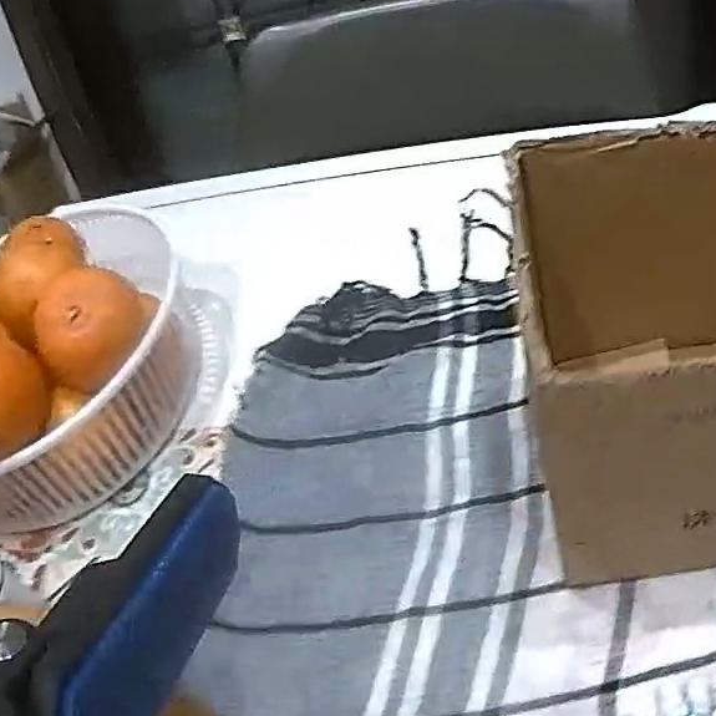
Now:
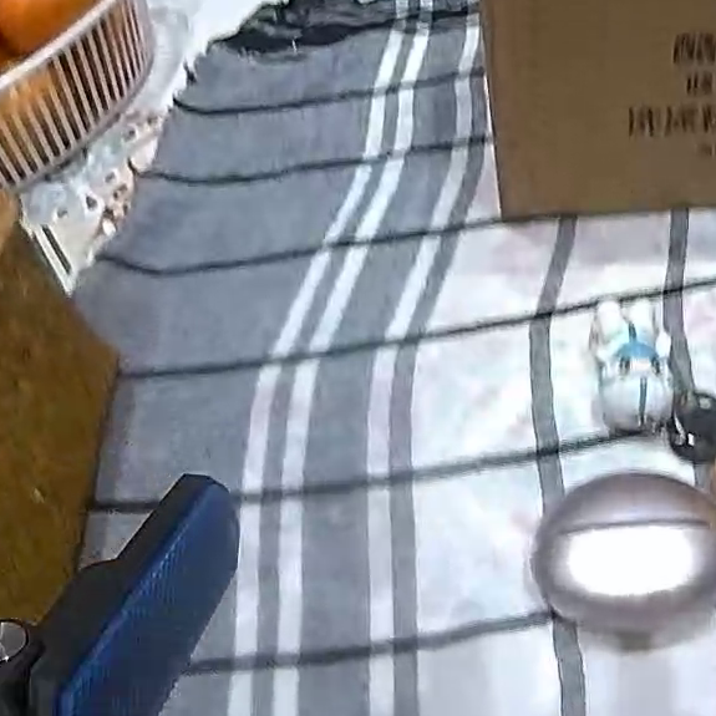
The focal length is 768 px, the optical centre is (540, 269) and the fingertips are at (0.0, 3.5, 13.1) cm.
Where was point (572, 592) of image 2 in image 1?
out of view
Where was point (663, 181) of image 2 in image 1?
out of view
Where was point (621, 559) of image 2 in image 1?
out of view
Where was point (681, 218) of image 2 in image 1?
out of view
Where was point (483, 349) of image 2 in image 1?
out of view
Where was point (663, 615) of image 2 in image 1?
out of view
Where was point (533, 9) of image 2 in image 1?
[591, 461]
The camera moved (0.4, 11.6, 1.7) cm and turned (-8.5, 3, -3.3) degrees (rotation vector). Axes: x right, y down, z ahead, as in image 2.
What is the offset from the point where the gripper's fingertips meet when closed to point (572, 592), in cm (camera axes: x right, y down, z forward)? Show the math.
In image 1: out of view, so can't triangulate
Depth by eye ≈ 20.7 cm
Right of the camera ≈ 0.9 cm
Down from the camera ≈ 9.3 cm
From the fingertips = (right, down, depth) - fingertips = (0.9, 9.3, 20.7) - (0.0, 3.5, 13.1) = (0.9, 5.8, 7.6) cm
Between the fingers? no
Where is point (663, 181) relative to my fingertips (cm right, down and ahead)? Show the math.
In image 1: out of view, so can't triangulate
Depth by eye ≈ 31.8 cm
Right of the camera = (x - centre x) * depth / focal length = (663 - 540) * 31.8 / 768 = 5.1 cm
Down from the camera = (y - centre y) * depth / focal length = (181 - 269) * 31.8 / 768 = -3.6 cm
From the fingertips = (right, down, depth) - fingertips = (5.1, -3.6, 31.8) - (0.0, 3.5, 13.1) = (5.1, -7.1, 18.7) cm
Between the fingers? no
